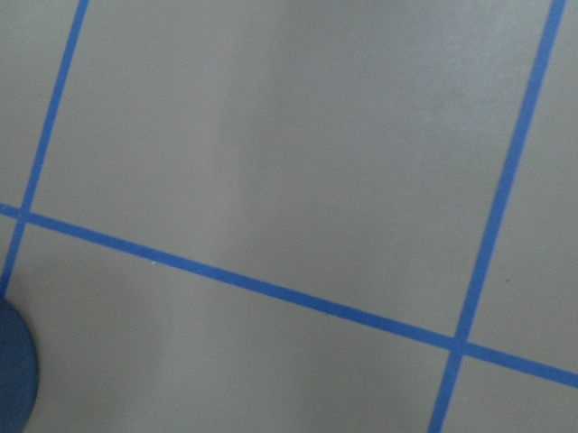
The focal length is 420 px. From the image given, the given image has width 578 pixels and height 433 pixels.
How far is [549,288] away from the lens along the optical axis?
0.994ft

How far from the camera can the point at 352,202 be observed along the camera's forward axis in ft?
1.08

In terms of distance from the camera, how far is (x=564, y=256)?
30.2cm

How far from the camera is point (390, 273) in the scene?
32.2cm

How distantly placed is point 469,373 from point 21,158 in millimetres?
424

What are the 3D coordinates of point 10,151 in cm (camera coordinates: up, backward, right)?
(6.0, -38.6, -25.9)

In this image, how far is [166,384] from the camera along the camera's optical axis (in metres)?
0.35

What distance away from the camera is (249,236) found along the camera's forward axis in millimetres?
343

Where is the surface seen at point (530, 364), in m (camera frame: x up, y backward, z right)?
(-0.109, -0.302, 0.175)

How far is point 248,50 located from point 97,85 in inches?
5.59

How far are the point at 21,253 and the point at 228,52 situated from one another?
0.26 metres

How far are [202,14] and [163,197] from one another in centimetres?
16.1

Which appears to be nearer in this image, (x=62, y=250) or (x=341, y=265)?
(x=341, y=265)

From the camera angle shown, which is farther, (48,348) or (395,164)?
(48,348)

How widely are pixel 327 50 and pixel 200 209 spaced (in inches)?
6.58

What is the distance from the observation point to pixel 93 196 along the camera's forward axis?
369mm

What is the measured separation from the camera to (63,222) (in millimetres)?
372

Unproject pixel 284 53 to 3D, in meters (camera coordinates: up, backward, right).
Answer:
(0.134, -0.345, -0.004)

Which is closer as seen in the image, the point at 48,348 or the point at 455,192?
the point at 455,192

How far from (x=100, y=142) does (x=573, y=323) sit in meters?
0.41

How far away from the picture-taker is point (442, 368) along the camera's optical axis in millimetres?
312
